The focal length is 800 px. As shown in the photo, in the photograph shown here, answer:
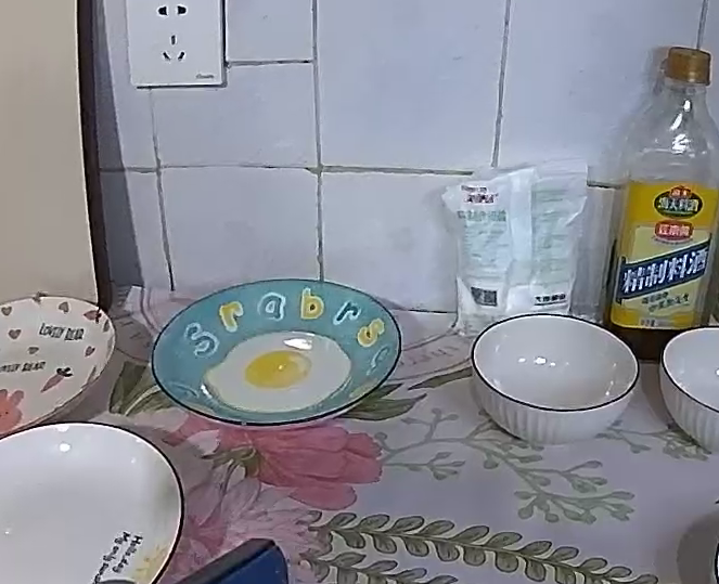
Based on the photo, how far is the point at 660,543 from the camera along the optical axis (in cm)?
47.8

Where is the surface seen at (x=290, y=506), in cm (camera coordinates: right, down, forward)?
(-4.9, 14.2, 52.8)

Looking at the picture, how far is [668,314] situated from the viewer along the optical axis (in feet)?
2.075

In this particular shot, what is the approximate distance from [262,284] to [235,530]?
0.266 metres

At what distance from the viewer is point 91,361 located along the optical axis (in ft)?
2.205

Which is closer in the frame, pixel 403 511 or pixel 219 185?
pixel 403 511

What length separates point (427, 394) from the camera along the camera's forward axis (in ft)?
2.064

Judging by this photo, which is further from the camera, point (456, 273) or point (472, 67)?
point (456, 273)

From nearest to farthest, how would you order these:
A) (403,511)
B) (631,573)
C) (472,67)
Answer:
(631,573) < (403,511) < (472,67)

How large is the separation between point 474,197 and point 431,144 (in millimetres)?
61

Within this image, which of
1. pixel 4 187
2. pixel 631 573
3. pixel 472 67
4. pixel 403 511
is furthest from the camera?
pixel 4 187

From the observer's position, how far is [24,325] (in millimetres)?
715

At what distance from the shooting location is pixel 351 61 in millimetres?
645

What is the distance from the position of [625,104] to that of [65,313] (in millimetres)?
520

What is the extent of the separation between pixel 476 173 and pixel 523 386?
180mm

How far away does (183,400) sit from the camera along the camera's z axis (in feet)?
1.946

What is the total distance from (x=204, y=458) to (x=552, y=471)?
25.1 cm

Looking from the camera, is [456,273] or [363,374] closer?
[363,374]

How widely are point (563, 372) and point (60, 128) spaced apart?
18.79 inches

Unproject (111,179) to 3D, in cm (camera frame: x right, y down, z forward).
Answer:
(-23.7, -10.7, 73.6)

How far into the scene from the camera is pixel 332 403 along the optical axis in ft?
2.015

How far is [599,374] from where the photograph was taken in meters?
0.583

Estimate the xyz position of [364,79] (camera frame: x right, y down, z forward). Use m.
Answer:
(0.000, -0.174, 0.650)
